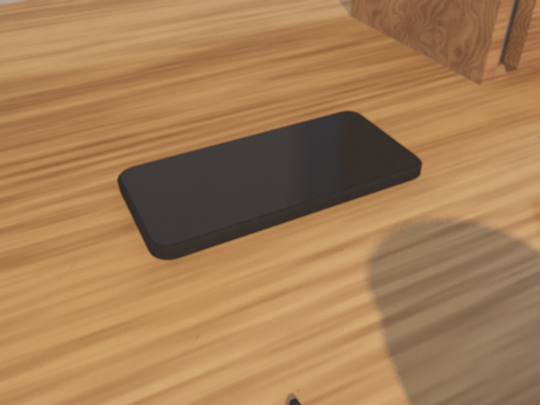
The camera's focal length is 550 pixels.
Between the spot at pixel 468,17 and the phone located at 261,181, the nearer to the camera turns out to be the phone located at 261,181.
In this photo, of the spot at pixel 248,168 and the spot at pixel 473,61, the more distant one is the spot at pixel 473,61.
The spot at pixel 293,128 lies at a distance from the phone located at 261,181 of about 53 mm.
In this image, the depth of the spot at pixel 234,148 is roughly 285 mm.
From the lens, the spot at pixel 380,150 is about 282 mm away.
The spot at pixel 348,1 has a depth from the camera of 501 mm.
